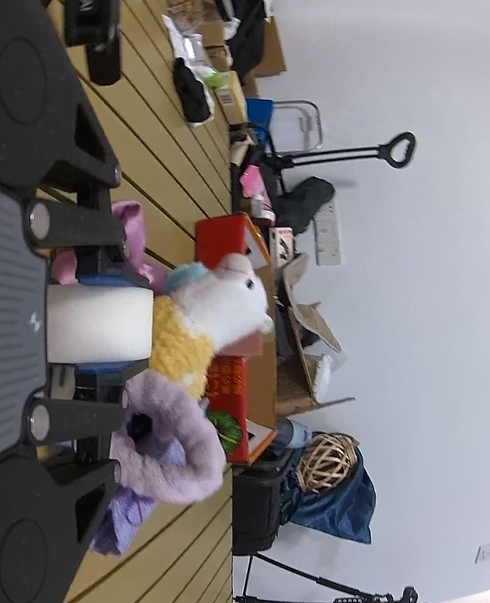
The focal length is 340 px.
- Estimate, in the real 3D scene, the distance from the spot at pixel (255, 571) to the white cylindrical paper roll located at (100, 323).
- It's about 143.3 centimetres.
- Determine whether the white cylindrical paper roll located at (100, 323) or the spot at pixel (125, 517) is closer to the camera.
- Going with the white cylindrical paper roll located at (100, 323).
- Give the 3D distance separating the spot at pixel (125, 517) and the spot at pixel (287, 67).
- Straight line: 184.0 centimetres.
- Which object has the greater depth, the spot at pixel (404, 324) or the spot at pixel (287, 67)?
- The spot at pixel (287, 67) is the farther one.
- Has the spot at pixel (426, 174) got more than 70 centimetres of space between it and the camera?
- yes
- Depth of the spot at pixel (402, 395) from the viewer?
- It's about 109.7 centimetres away.
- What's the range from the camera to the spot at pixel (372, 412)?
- I'd estimate 111.2 centimetres.
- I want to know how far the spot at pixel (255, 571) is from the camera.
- The spot at pixel (255, 571) sits about 105.9 centimetres away.
